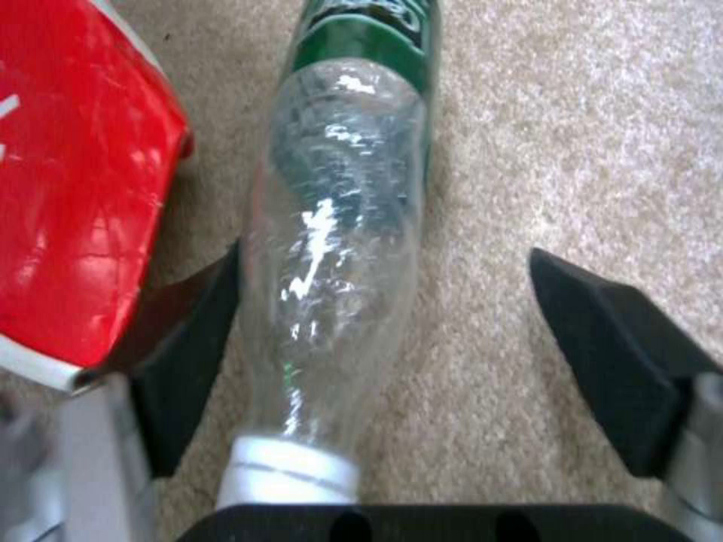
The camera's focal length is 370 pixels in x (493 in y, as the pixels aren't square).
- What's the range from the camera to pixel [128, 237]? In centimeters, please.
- Approximately 12.0 centimeters.
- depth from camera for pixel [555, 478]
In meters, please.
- Close to 0.129 meters.
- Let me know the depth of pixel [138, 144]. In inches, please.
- About 4.7 inches.
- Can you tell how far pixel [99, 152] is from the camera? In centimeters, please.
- Somewhere near 11.8 centimeters.
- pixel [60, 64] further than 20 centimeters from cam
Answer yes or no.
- no
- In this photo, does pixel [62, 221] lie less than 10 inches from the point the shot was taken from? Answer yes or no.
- yes
